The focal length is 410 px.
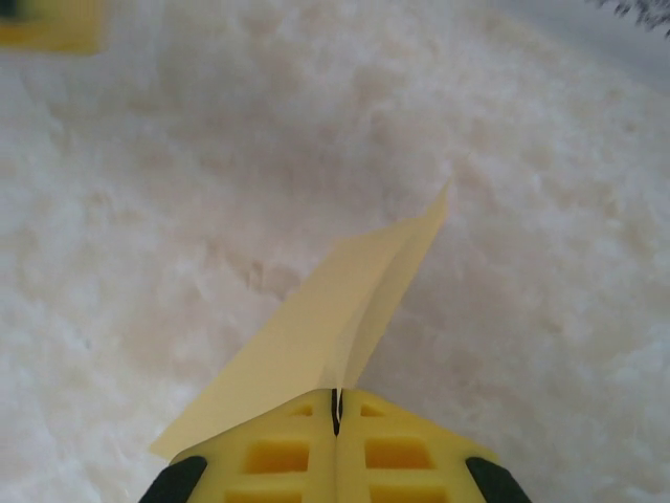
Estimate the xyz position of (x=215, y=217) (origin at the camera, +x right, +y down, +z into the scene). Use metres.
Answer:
(-0.092, -0.030, 0.317)

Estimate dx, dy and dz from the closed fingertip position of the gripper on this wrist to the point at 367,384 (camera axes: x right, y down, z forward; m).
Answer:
(0.022, 0.052, 0.189)

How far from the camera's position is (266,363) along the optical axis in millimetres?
275

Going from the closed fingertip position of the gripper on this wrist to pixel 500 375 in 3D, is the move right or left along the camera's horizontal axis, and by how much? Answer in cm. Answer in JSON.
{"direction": "right", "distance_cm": 12.0}

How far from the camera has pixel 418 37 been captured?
0.44 metres

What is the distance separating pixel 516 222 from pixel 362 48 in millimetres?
233

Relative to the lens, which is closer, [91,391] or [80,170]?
[91,391]

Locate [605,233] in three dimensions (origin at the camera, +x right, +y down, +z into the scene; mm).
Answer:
(243, -20, 366)

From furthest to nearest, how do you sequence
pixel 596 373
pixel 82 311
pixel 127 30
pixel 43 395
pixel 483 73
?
1. pixel 483 73
2. pixel 127 30
3. pixel 596 373
4. pixel 82 311
5. pixel 43 395

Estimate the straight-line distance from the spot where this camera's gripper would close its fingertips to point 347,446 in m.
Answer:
0.03

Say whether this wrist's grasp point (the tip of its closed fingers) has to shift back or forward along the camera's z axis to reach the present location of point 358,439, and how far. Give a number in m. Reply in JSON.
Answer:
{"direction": "back", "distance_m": 0.024}

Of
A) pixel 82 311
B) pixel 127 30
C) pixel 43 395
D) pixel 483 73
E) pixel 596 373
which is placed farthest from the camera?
pixel 483 73

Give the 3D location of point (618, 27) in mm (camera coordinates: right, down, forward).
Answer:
(318, -256, 458)

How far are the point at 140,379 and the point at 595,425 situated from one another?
31.5cm

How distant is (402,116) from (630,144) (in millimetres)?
242

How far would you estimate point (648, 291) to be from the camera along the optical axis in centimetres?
34.7

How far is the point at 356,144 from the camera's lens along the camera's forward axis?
367 mm

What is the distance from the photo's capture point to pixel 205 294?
29.1 cm

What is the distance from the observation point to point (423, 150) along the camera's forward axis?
0.38 meters

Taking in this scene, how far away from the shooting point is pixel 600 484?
276mm

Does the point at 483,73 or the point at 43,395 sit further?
the point at 483,73

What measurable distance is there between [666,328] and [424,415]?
22.4cm

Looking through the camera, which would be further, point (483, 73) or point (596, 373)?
point (483, 73)

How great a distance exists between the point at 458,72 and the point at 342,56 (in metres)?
0.12

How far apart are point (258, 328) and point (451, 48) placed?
36.1 cm

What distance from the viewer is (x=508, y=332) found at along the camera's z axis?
0.31m

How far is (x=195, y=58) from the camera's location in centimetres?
38.3
